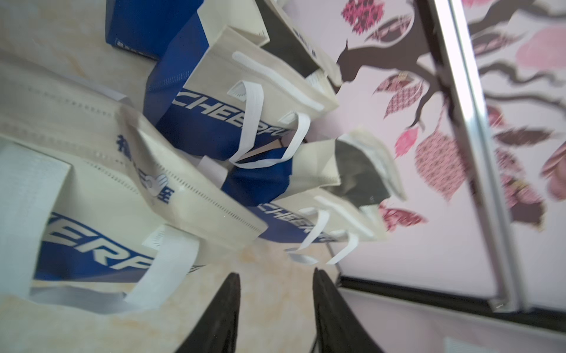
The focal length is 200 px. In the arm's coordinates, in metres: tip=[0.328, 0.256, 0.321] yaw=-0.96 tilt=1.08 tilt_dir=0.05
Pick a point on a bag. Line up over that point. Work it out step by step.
Bag: pixel (92, 214)
Spot straight below the gripper: (130, 261)
Gap right in the picture: about -0.069 m
Gap up in the picture: about 0.032 m
Picture right, in the arm's axes = (cos(yaw), sin(yaw)) = (cos(-0.96), sin(-0.96)) = (0.574, -0.819)
Picture up, in the arm's axes = (-sin(yaw), cos(yaw)) = (0.819, 0.574)
Move = gap right * picture right + gap up * picture up = -0.069 * (0.574, -0.819) + 0.032 * (0.819, 0.574) = (-0.013, 0.075) m
Goal = tip + move = (0.328, 0.256) + (-0.013, 0.075) = (0.315, 0.331) m
Distance to move = sqrt((-0.013)^2 + 0.075^2) = 0.076 m
Lined up to begin with (within 0.02 m)? 0.076 >= 0.02, so no
